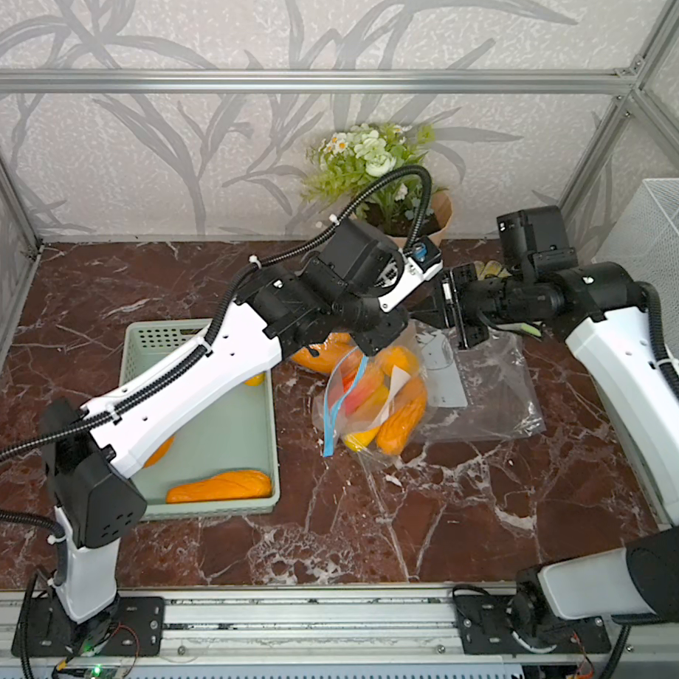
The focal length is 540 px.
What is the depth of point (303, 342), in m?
0.518
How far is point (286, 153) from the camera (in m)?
1.105
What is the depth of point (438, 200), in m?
1.074
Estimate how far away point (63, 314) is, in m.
1.103
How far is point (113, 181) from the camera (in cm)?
115.3
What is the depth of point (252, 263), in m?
0.559
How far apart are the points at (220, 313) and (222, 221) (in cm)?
75.6
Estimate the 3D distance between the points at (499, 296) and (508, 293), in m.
0.010
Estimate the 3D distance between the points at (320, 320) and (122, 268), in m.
0.764
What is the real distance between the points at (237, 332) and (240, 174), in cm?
70.8
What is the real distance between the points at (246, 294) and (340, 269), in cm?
9.8
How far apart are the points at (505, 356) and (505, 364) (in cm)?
1.7
